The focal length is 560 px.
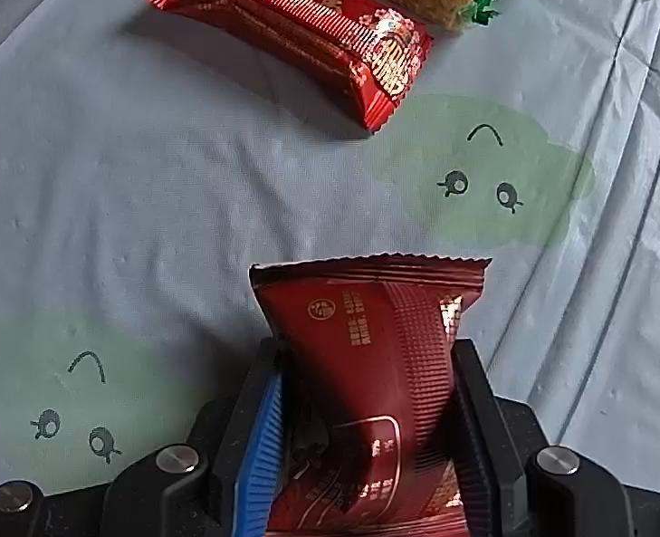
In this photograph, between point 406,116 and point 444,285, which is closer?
point 444,285

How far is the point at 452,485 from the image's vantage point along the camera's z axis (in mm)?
105

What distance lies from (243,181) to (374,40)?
5.0 cm

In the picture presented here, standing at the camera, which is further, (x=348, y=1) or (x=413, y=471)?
(x=348, y=1)

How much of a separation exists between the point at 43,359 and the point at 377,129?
0.105m

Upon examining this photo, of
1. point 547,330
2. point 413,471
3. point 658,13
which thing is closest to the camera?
point 413,471

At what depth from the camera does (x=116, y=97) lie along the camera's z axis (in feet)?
0.475

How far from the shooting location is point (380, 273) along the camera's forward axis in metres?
0.115

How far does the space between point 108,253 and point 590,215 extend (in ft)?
0.421

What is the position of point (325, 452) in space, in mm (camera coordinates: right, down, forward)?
(-1, 36, 104)

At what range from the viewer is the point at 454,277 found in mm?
118

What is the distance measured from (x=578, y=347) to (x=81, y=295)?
0.125 meters

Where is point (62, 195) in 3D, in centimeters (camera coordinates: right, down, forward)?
(-7.2, -1.8, 13.6)

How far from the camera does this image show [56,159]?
139 mm

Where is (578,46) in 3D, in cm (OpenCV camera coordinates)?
(8.1, -7.1, 15.8)

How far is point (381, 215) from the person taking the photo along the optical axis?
13.9 centimetres

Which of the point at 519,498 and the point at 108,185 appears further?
the point at 108,185

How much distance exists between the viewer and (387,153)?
0.144 meters

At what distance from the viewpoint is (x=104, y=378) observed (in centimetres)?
12.3

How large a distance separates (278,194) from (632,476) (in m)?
0.117

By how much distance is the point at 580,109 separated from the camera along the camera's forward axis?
0.151 meters

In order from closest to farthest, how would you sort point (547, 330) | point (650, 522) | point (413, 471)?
point (650, 522) < point (413, 471) < point (547, 330)
